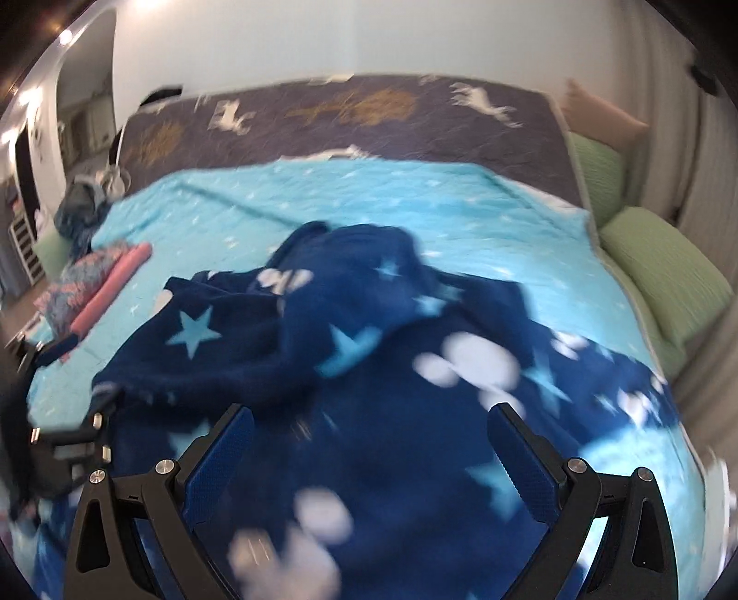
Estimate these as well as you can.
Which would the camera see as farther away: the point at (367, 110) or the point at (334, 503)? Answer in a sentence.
The point at (367, 110) is more distant.
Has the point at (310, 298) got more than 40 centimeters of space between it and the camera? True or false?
False.
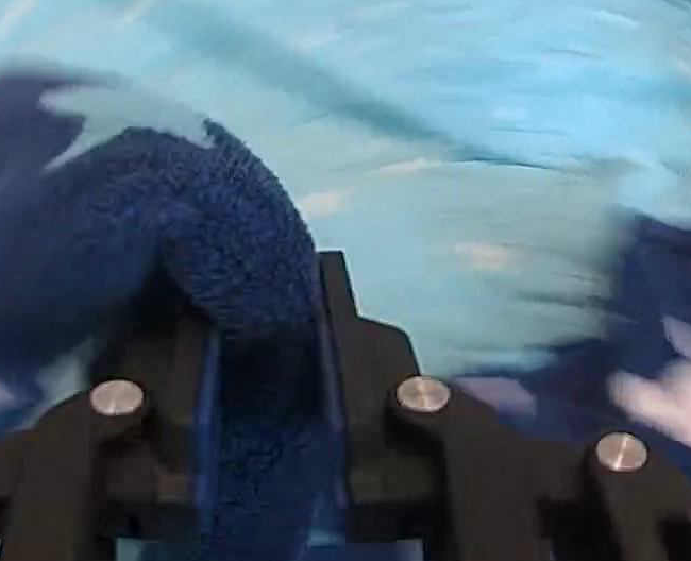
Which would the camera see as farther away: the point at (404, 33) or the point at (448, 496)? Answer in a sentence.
The point at (404, 33) is more distant.
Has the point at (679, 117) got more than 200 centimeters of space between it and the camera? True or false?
False.
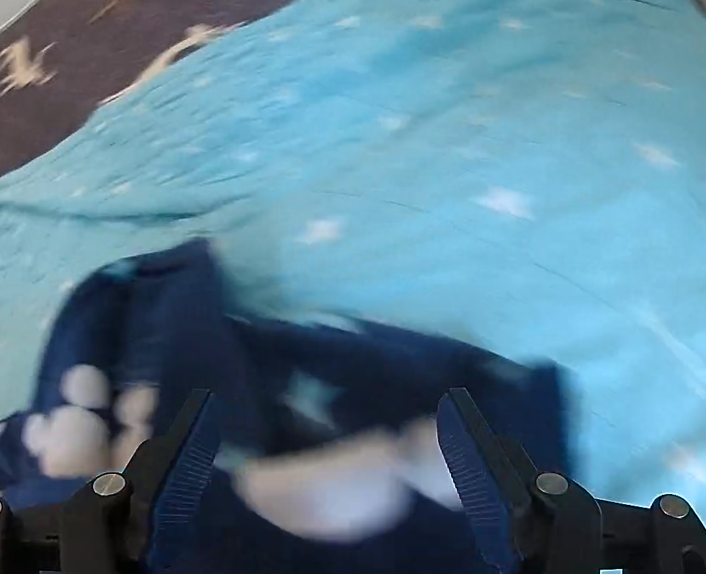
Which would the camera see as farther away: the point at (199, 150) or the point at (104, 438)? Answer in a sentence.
The point at (199, 150) is more distant.
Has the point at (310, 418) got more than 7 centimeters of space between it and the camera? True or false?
True.
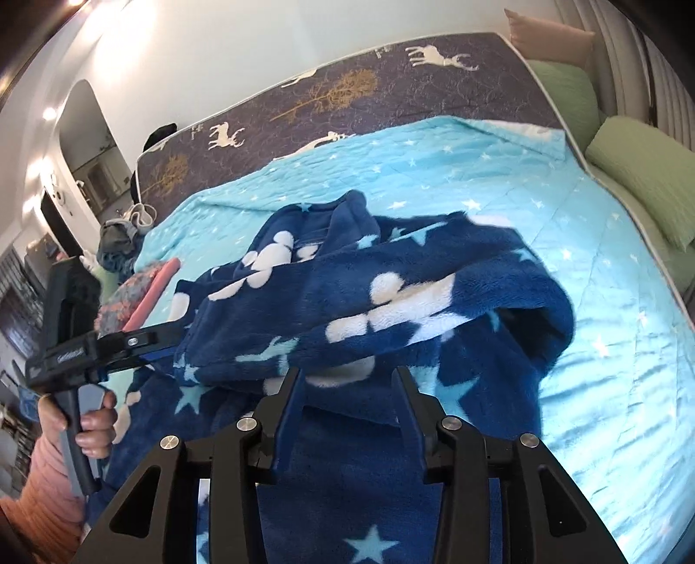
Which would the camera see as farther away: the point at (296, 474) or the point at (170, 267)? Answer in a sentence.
The point at (170, 267) is more distant.
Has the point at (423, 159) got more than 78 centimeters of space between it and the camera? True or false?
False.
